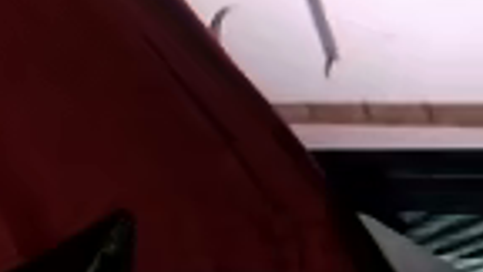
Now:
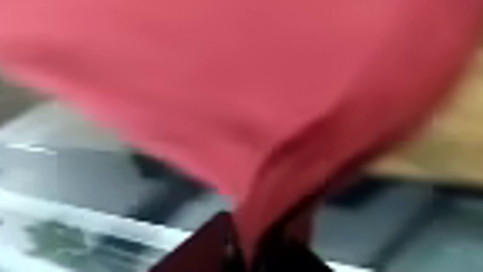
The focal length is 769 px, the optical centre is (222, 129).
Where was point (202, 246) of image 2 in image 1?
on the gripper
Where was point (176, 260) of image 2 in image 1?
on the gripper
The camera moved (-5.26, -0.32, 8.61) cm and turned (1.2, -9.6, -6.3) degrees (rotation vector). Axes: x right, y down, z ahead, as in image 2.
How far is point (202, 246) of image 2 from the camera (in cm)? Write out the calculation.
Match in image 1: it moves with the camera, so can't triangulate
Estimated depth ≈ 14.2 cm
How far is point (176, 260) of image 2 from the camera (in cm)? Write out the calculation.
Match in image 1: it moves with the camera, so can't triangulate
Estimated depth ≈ 13.6 cm
